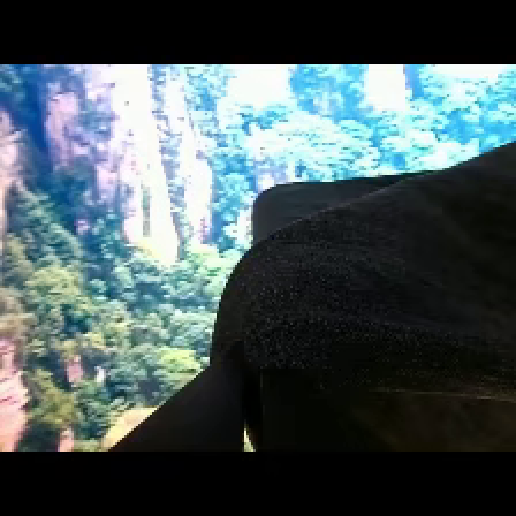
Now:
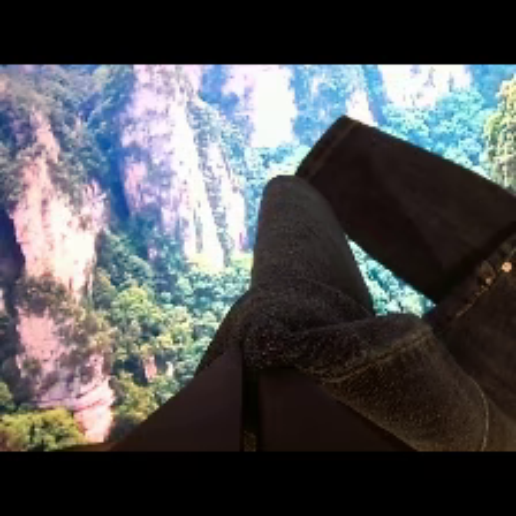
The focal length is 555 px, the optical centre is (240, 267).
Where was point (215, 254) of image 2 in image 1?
[167, 241]
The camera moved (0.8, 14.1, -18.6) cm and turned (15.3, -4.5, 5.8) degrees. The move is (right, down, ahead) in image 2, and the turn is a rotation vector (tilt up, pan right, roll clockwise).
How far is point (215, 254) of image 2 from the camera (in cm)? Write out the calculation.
Same point in image 1: (167, 241)
Lens distortion: small
With the camera's turn undone = (167, 241) rotated by (-15.3, 4.5, -5.8) degrees = (215, 396)
Disparity in y = 396 - 254 = 142 px
Pixels from centre = 396 - 267 = 129 px
Depth = (focal length * move down - pixels from centre * move ahead) / disparity = (555 * 14.1 - 129 * (-18.6)) / 142 = (7825.5 - (-2399.4)) / 142 = 10224.9 / 142 = 72.0 cm
